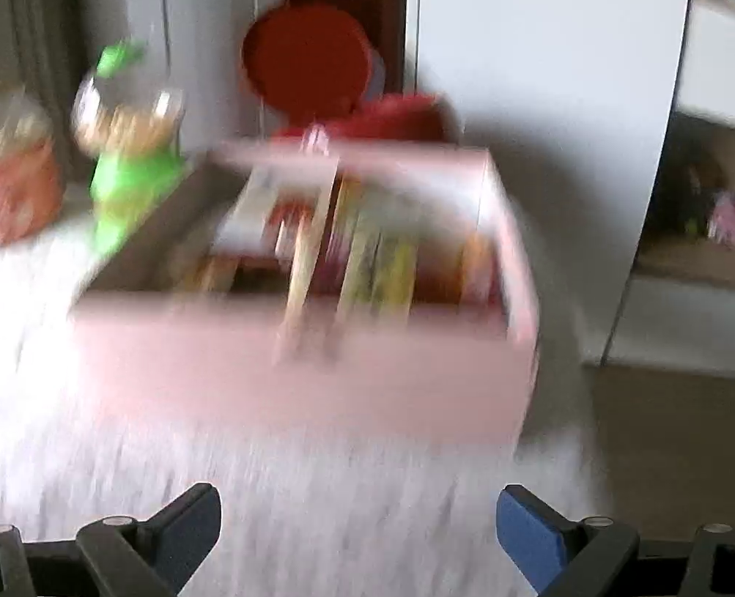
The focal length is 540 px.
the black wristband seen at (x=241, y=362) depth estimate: Can't see any black wristband.
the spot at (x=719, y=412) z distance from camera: 98.7 centimetres.
